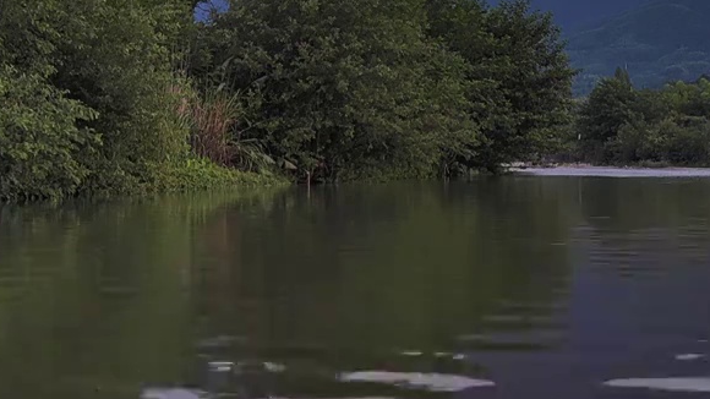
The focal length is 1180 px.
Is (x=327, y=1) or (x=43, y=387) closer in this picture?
(x=43, y=387)

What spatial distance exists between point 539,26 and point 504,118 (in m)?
5.55

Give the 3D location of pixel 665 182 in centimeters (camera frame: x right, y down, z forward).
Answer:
(912, -49, 3455)

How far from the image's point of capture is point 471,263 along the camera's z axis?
30.8 ft

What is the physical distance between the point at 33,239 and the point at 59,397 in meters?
7.83

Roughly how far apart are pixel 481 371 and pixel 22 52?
1648cm

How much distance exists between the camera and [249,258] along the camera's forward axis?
980 cm

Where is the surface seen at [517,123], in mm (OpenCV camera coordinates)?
(6684, -3159, 48338)

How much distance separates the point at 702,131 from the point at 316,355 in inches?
3006

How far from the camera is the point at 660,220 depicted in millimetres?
15435

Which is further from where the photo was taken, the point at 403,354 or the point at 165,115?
the point at 165,115

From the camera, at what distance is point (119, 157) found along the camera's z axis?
2258 cm

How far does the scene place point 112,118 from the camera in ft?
72.8

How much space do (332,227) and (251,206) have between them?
214 inches

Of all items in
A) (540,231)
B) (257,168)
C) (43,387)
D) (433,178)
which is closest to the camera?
(43,387)

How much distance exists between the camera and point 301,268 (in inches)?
353

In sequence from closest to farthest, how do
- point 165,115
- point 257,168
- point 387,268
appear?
1. point 387,268
2. point 165,115
3. point 257,168

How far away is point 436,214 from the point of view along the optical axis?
55.5 feet

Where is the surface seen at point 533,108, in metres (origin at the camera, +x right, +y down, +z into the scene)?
(7.60, -3.89, 49.99)

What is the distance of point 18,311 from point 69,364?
5.60 ft

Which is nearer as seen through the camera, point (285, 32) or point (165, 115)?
point (165, 115)

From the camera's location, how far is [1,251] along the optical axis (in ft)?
34.4

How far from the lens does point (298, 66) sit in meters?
31.6
